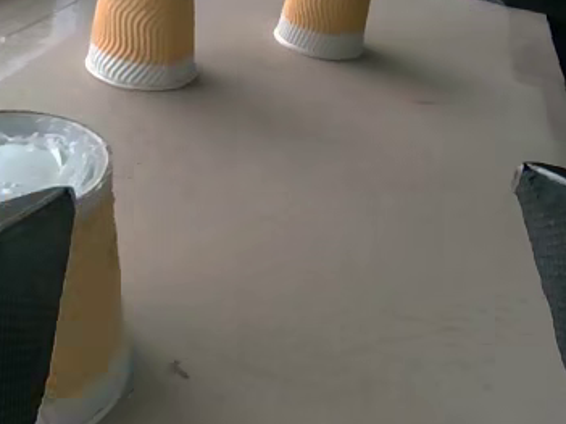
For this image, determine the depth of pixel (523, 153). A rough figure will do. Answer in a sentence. Seen from the camera, pixel (523, 153) lies at a depth of 16 inches.
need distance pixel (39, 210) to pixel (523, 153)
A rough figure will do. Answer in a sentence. The straight-line distance between pixel (39, 210) and pixel (523, 153) is 15 inches.
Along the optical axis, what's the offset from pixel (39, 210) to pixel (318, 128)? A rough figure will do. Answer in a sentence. Compared with pixel (39, 210), pixel (318, 128) is farther from the lens by 12 inches.
